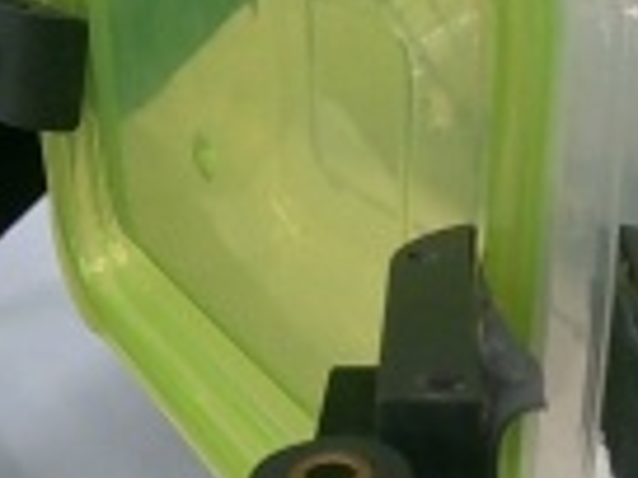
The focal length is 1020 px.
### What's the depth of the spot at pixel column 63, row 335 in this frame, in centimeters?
48.9 cm, roughly.

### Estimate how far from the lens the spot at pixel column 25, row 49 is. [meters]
I'd say 0.208 m.

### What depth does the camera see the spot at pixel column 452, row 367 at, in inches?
About 3.1 in from the camera.

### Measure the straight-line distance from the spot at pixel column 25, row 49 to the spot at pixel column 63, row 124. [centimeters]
They're about 2.3 cm apart.

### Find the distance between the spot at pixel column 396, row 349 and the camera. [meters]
Somewhere near 0.083 m.

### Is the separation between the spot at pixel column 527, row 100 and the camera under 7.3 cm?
no

